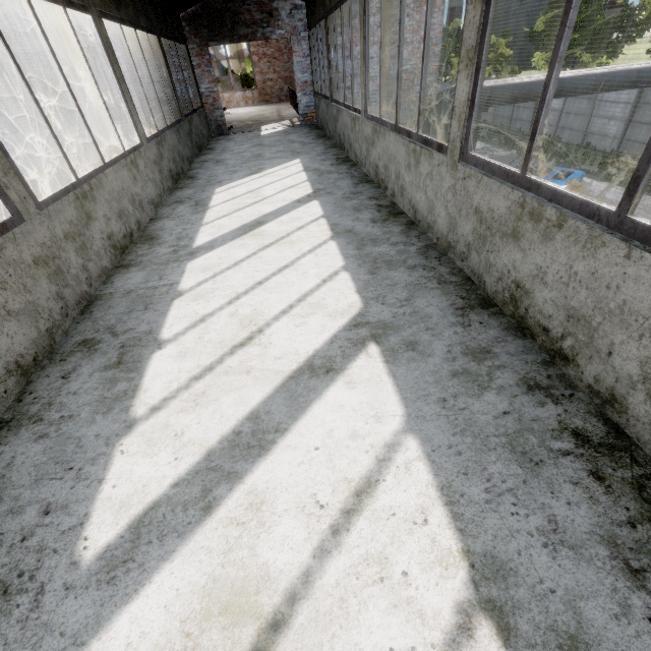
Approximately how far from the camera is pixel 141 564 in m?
1.34

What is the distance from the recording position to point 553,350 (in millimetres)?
1982

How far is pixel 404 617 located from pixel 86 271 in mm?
3576

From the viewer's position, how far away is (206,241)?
12.8ft

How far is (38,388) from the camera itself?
2205mm

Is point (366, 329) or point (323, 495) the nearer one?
point (323, 495)

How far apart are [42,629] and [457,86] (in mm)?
3867

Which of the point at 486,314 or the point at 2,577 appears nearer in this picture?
the point at 2,577

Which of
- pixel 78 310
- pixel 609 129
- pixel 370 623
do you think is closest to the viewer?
pixel 370 623

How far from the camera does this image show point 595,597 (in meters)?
1.14

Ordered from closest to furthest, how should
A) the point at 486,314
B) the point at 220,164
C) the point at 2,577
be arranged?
the point at 2,577 → the point at 486,314 → the point at 220,164

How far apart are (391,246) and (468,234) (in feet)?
2.76

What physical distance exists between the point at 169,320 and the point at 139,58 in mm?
10716

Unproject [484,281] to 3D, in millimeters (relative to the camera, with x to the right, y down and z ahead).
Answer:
(1268, -352, 2592)

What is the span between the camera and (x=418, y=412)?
1.79 m

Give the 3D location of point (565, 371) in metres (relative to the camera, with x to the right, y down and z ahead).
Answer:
(1.41, 0.27, 1.92)

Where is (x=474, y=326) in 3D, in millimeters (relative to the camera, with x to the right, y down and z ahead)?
(1056, 4, 2307)

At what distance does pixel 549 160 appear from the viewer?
21.1 metres

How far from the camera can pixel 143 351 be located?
94.8 inches

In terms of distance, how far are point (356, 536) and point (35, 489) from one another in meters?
1.62

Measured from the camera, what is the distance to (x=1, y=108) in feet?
105

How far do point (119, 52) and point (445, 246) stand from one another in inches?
440

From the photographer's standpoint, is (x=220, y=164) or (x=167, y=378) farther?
(x=220, y=164)
